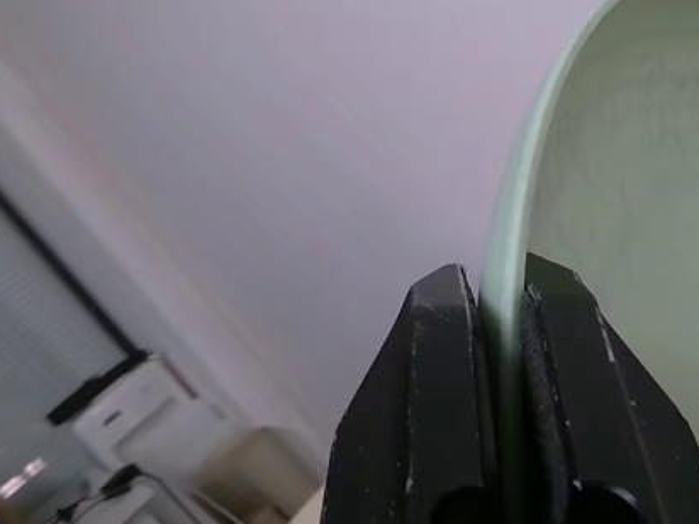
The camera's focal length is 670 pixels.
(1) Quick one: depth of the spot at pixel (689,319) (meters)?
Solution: It's roughly 0.144 meters from the lens.
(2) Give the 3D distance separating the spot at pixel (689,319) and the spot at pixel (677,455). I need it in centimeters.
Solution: It comes to 9.4 centimeters.
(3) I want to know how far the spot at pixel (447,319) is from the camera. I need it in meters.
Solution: About 0.074 meters from the camera.
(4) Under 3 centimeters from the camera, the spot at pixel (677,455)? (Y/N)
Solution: N
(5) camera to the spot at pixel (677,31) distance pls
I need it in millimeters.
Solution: Looks like 133 millimeters.
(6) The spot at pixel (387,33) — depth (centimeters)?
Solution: That's 77.9 centimeters.
